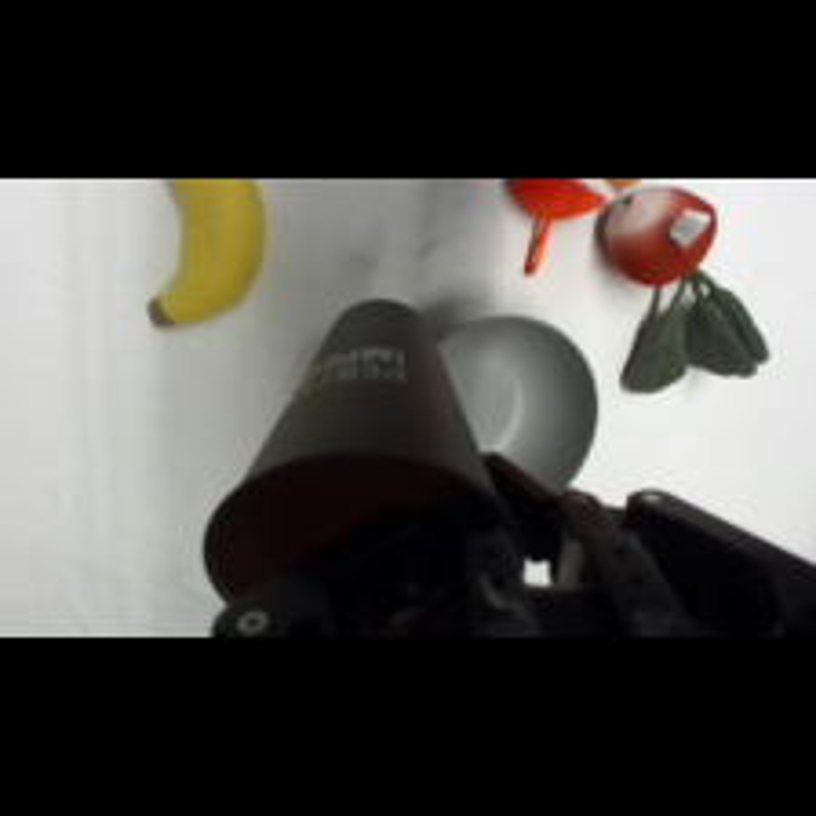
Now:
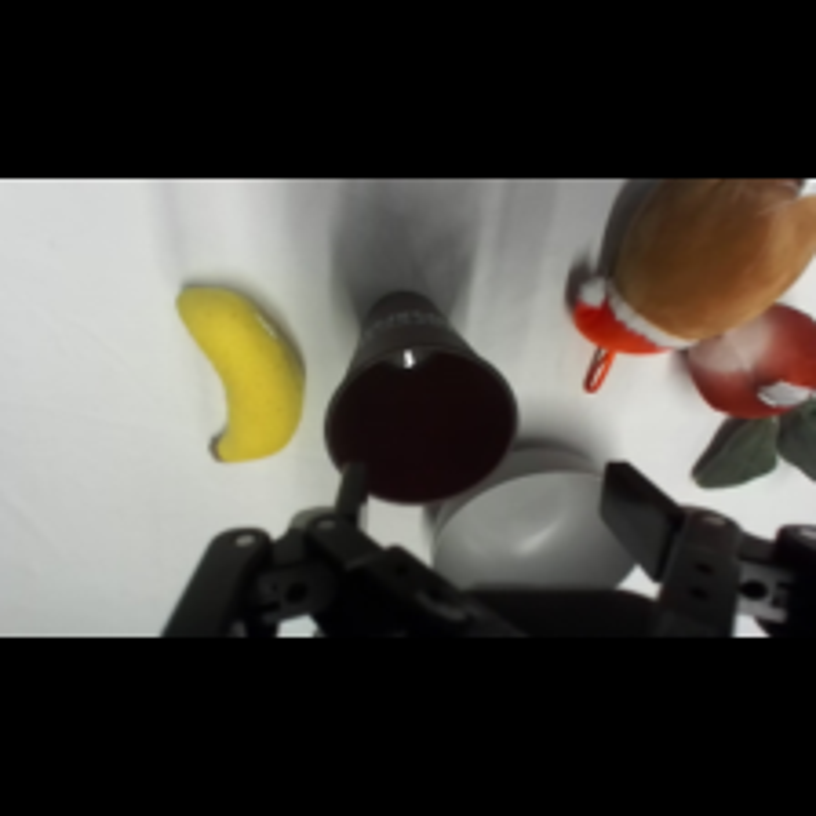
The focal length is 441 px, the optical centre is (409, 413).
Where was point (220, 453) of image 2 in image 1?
[159, 308]
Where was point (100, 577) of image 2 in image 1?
out of view
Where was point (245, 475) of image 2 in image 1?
[181, 356]
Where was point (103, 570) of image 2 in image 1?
out of view
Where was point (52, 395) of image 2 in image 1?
out of view
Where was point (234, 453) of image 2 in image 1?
[178, 301]
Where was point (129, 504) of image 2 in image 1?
[24, 393]
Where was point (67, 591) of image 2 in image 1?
out of view
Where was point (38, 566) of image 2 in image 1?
out of view
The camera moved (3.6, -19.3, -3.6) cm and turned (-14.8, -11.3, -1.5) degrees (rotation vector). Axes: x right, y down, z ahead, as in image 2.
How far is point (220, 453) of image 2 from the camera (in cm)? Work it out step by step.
In image 1: (159, 308)
Lens distortion: small
With the camera's turn undone = (159, 308) rotated by (14.8, 11.3, 1.5) degrees = (250, 187)
Parallax in y = 187 - 453 = -266 px
Pixels from centre = 187 - 413 = -226 px
Depth = (focal length × move down - pixels from centre × move ahead) / parallax = (441 × (-19.3) - (-226) × (-3.6)) / (-266) = (-8511.3 - 813.6) / (-266) = -9324.9 / (-266) = 35.1 cm
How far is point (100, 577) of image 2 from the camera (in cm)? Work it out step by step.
In image 1: out of view, so can't triangulate
Depth by eye ≈ 44.2 cm
